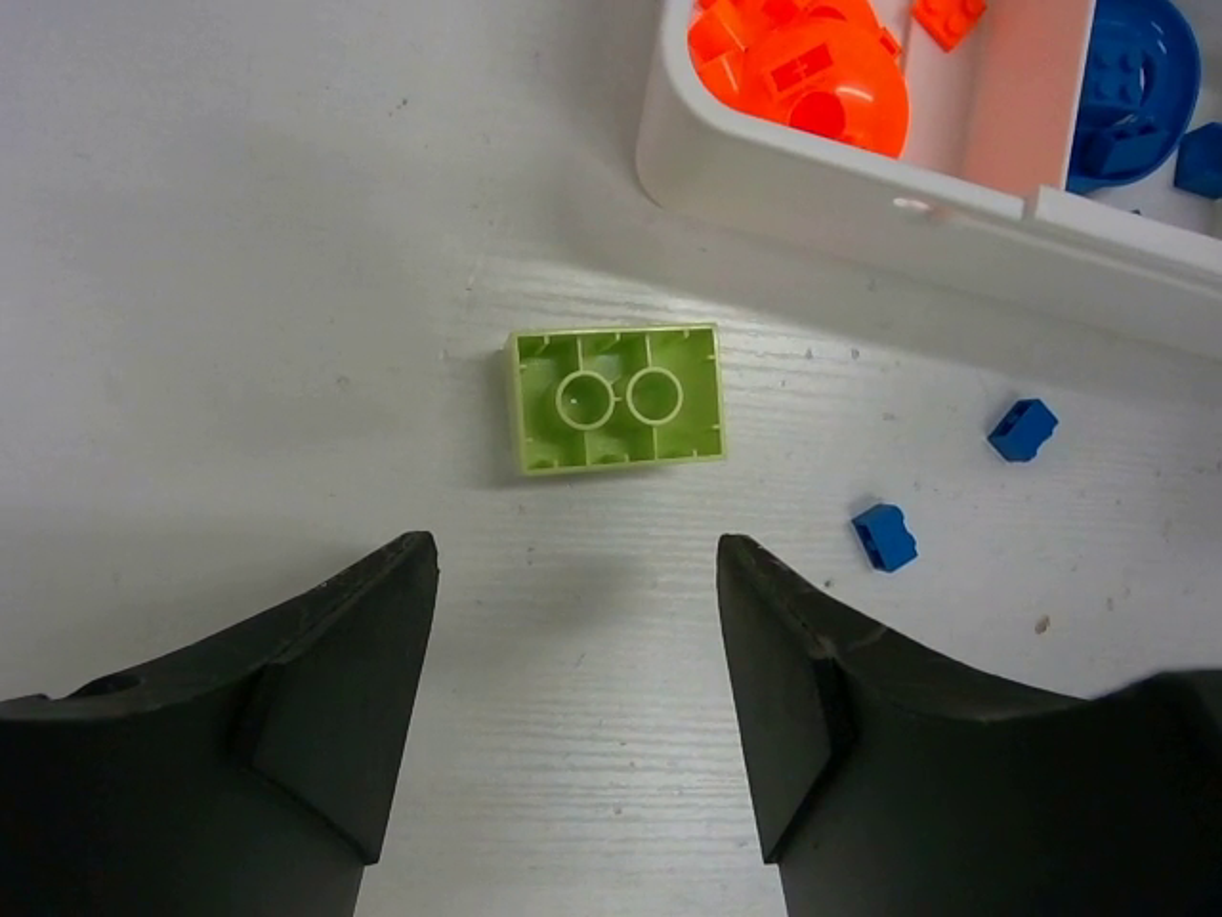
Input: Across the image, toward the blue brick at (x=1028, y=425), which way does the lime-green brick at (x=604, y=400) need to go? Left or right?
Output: right
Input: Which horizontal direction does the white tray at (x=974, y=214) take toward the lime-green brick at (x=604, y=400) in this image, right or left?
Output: left
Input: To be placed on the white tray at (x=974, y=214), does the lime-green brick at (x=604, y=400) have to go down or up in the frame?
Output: up
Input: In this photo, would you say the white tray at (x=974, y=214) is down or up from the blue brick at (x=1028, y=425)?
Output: up
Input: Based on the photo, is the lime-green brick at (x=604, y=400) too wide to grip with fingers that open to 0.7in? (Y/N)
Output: Y
